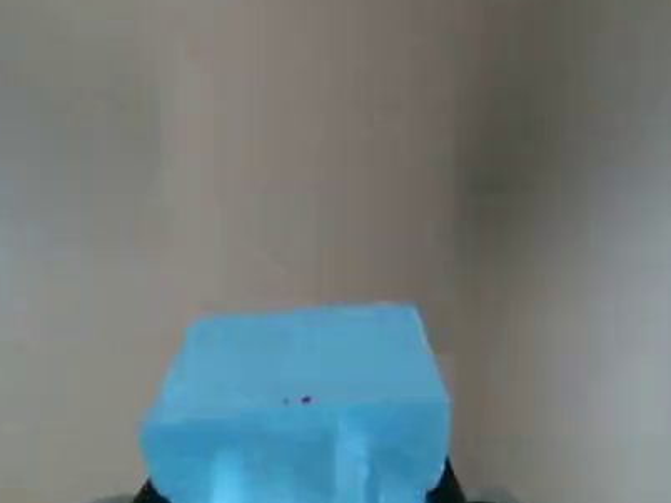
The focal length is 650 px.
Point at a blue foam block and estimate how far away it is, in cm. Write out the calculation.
Pixel: (297, 428)
Opposite edges: (147, 462), (443, 462)
Apparent size = 443 − 147 = 296 px
Actual size ≈ 5.5 cm
Distance = focal length × actual size / apparent size = 650 × 5.5 / 296 = 12.1 cm
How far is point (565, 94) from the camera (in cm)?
26.8
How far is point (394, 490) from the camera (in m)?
0.12
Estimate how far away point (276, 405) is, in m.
0.12
